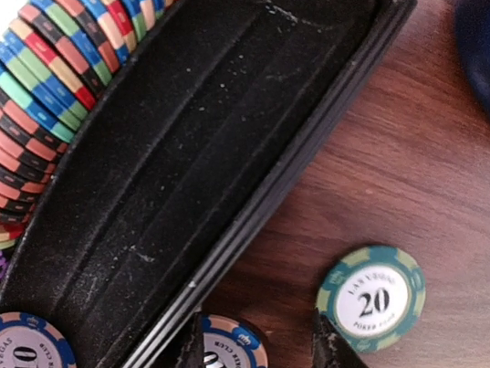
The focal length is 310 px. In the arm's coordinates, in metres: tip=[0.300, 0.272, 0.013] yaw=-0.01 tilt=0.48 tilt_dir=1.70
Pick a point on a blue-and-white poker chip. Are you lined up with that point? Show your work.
Blue-and-white poker chip: at (234, 353)
Where the gripper would land: (256, 329)
Error right in the picture ≈ -0.007 m
Error up in the picture ≈ -0.010 m
Picture right, in the arm's axes = (cos(yaw), sin(yaw)) = (cos(-0.01), sin(-0.01)) = (1.000, -0.010)
Picture up, in the arm's axes = (-sin(yaw), cos(yaw)) = (0.010, 1.000)
Move = error right × picture right + error up × picture up = -0.007 × (1.000, -0.010) + (-0.010) × (0.010, 1.000) = (-0.007, -0.010) m
Target = tip + move = (0.300, 0.272) + (-0.007, -0.010) = (0.293, 0.262) m
Distance to move = √((-0.007)² + (-0.010)²) = 0.012 m
Lined up (within 0.02 m)? 0.012 < 0.02, so yes
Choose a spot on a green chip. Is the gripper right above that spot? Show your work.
Green chip: at (370, 295)
Where the gripper would land: (256, 329)
Error right in the picture ≈ 0.038 m
Error up in the picture ≈ 0.010 m
Picture right, in the arm's axes = (cos(yaw), sin(yaw)) = (cos(-0.01), sin(-0.01)) = (1.000, -0.010)
Picture up, in the arm's axes = (-sin(yaw), cos(yaw)) = (0.010, 1.000)
Move = error right × picture right + error up × picture up = 0.038 × (1.000, -0.010) + 0.010 × (0.010, 1.000) = (0.038, 0.010) m
Target = tip + move = (0.300, 0.272) + (0.038, 0.010) = (0.338, 0.282) m
Distance to move = √(0.038² + 0.010²) = 0.039 m
Lined up (within 0.02 m)? 0.039 ≥ 0.02, so no
